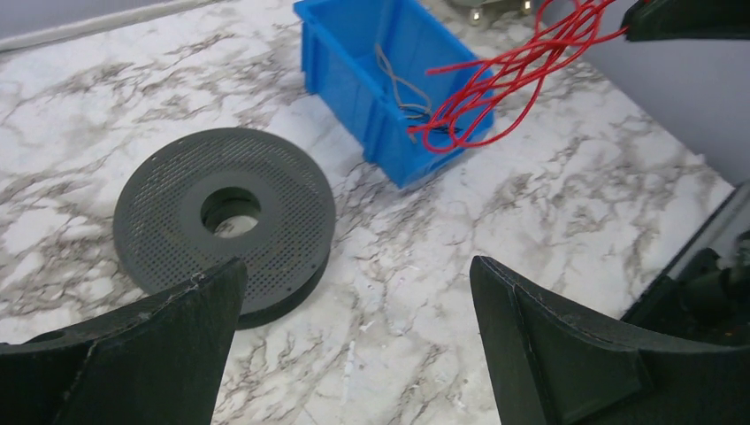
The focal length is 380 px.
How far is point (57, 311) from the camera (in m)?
0.355
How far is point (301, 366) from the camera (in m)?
0.372
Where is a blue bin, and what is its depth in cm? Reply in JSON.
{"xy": [348, 26], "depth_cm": 51.2}
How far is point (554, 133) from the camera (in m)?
0.590
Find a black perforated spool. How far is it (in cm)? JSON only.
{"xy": [225, 173], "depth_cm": 37.9}
